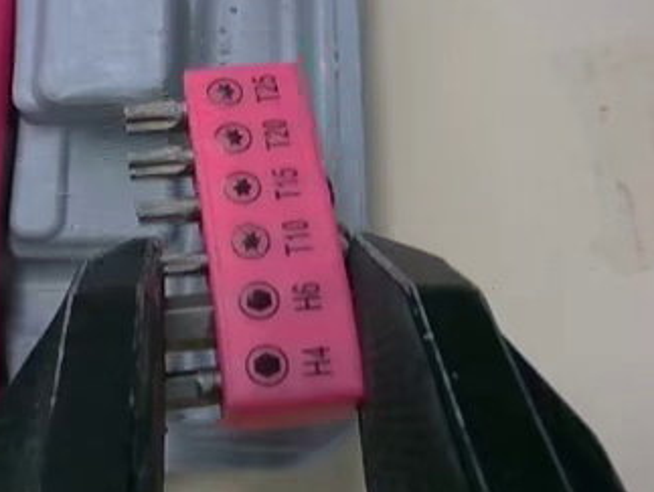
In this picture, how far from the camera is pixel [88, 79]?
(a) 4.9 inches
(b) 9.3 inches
(a) 4.9 inches
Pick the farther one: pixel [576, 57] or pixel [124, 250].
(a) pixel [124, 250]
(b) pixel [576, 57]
(b) pixel [576, 57]
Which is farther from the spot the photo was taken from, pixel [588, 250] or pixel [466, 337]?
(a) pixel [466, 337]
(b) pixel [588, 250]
(b) pixel [588, 250]
